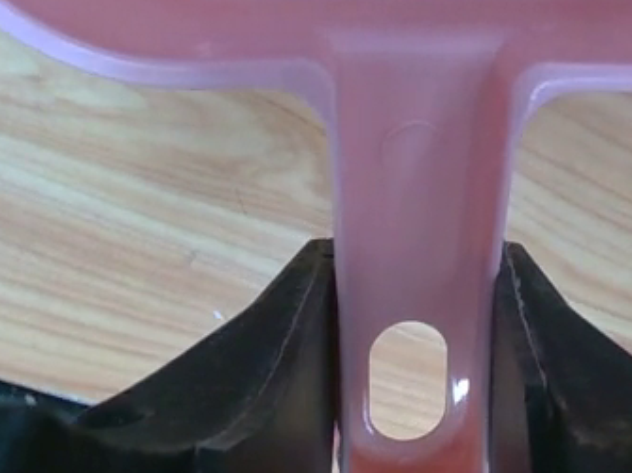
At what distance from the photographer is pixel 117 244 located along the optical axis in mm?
179

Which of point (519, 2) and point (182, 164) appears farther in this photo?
point (182, 164)

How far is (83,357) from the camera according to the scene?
0.197 meters

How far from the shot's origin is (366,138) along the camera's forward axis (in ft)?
0.371

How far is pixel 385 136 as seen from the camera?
113mm

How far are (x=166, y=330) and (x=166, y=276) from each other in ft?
0.051

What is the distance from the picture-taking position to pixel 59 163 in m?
0.169

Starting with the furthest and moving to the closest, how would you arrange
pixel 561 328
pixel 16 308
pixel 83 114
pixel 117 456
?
pixel 16 308 → pixel 83 114 → pixel 561 328 → pixel 117 456

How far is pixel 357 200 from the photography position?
4.61 inches

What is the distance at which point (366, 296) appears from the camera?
4.89 inches

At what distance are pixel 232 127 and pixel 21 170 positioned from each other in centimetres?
4.4

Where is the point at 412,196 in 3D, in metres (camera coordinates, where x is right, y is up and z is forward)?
(0.014, 0.006, 0.117)

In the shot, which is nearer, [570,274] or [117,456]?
[117,456]

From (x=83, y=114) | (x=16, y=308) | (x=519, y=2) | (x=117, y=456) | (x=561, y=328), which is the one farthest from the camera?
(x=16, y=308)

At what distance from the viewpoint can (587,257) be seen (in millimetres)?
177

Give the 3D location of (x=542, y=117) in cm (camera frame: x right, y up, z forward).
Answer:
(4.6, 2.4, 15.9)

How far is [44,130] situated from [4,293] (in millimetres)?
43

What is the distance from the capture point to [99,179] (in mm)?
171

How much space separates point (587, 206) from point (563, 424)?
0.371 ft

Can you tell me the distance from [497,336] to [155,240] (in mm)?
96

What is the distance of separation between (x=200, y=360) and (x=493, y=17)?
0.236 ft

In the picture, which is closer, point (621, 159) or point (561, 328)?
point (561, 328)

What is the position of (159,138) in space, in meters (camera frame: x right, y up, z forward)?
(-0.031, 0.020, 0.165)
